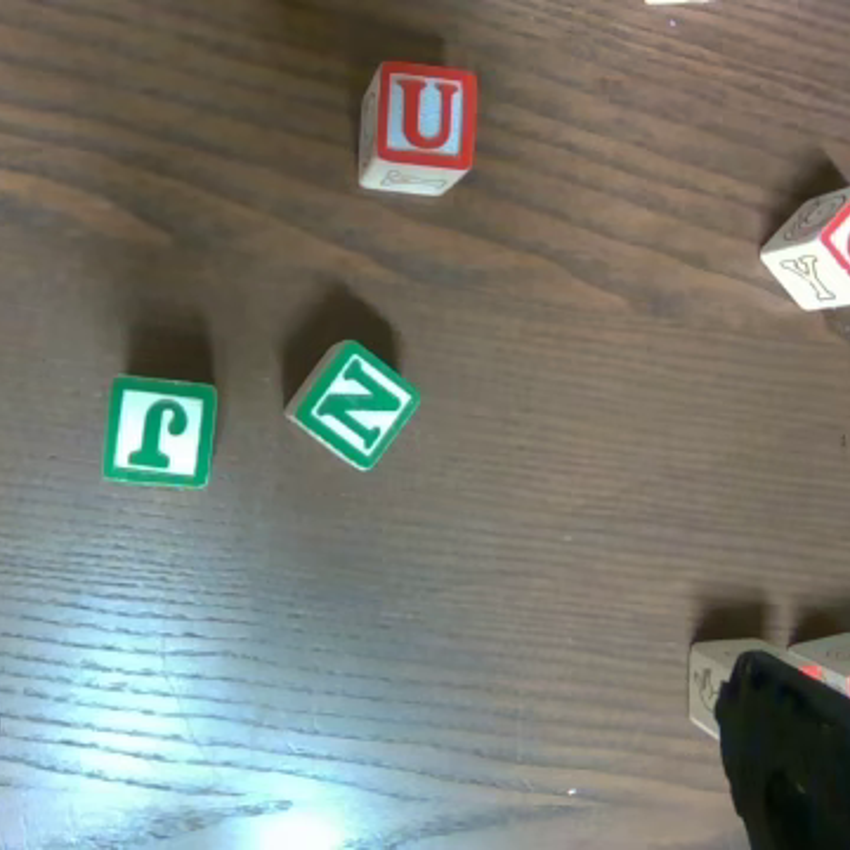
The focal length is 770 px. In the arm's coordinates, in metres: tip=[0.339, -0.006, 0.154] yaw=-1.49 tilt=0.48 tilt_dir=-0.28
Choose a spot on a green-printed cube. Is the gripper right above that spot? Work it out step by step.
Green-printed cube: pixel (352, 404)
Where the gripper would land: (257, 522)
Gap right in the image: about 0.026 m
Gap up in the image: about 0.039 m
Image right, in the arm's axes = (cos(yaw), sin(yaw)) = (cos(-1.49), sin(-1.49)) = (0.081, -0.997)
Image up, in the arm's axes = (-sin(yaw), cos(yaw)) = (0.997, 0.081)
Move = gap right * image right + gap up * image up = 0.026 * (0.081, -0.997) + 0.039 * (0.997, 0.081) = (0.041, -0.023) m
Target = tip + move = (0.339, -0.006) + (0.041, -0.023) = (0.380, -0.029) m
Length of the move = sqrt(0.041^2 + (-0.023)^2) = 0.047 m
Lined up (within 0.02 m)? 0.047 >= 0.02, so no
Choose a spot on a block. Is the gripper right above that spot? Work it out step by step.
Block: pixel (846, 244)
Where the gripper would land: (257, 522)
Gap right in the image: about 0.191 m
Gap up in the image: about 0.095 m
Image right, in the arm's axes = (cos(yaw), sin(yaw)) = (cos(-1.49), sin(-1.49)) = (0.081, -0.997)
Image up, in the arm's axes = (-sin(yaw), cos(yaw)) = (0.997, 0.081)
Move = gap right * image right + gap up * image up = 0.191 * (0.081, -0.997) + 0.095 * (0.997, 0.081) = (0.110, -0.183) m
Target = tip + move = (0.339, -0.006) + (0.110, -0.183) = (0.449, -0.189) m
Length of the move = sqrt(0.110^2 + (-0.183)^2) = 0.214 m
Lined up (within 0.02 m)? 0.214 >= 0.02, so no
